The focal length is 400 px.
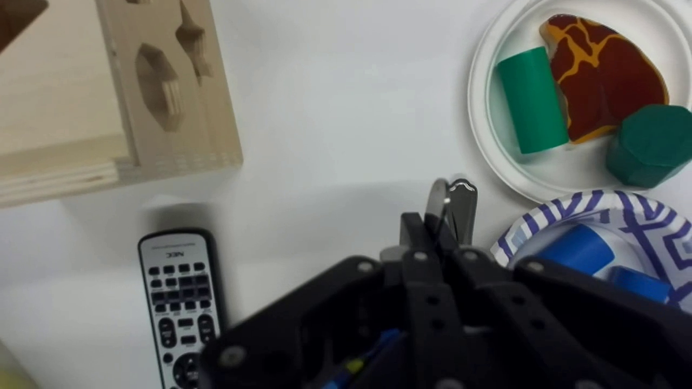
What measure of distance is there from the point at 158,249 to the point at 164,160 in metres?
0.111

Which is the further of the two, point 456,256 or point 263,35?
point 263,35

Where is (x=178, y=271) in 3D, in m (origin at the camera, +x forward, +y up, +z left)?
(0.261, -0.050, 0.112)

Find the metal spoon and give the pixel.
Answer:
(436, 200)

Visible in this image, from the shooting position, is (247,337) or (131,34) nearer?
(247,337)

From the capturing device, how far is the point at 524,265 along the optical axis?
12.1 centimetres

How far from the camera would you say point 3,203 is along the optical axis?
143 mm

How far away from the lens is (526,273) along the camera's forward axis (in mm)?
118

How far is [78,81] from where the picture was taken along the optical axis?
0.477ft

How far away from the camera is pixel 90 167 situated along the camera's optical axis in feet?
0.453

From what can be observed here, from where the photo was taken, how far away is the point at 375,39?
0.264m

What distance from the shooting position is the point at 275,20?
0.870ft

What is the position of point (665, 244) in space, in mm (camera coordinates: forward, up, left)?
(244, -30, -194)

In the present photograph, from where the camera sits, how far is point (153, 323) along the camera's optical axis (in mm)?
264

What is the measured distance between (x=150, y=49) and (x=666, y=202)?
325mm

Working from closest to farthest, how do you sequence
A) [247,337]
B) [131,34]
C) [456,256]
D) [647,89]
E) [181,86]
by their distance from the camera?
1. [247,337]
2. [456,256]
3. [131,34]
4. [181,86]
5. [647,89]

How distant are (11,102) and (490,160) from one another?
244 mm

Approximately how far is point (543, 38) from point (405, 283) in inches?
8.85
